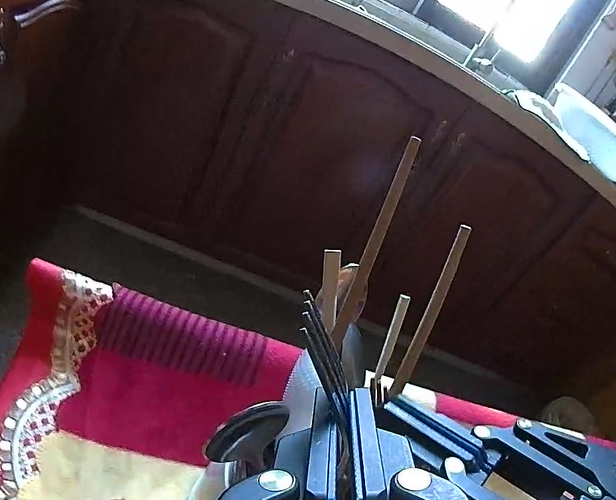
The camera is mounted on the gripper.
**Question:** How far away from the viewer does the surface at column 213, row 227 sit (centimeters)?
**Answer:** 107.0 centimeters

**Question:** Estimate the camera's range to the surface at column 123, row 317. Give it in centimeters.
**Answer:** 29.3 centimeters

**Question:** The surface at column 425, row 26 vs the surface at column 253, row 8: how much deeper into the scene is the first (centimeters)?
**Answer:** 45.3 centimeters

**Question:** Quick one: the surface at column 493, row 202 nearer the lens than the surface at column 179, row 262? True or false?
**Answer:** True

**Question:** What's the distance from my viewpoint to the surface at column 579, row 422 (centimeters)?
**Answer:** 98.9 centimeters

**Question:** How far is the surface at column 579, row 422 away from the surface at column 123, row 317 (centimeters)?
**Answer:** 130.1 centimeters

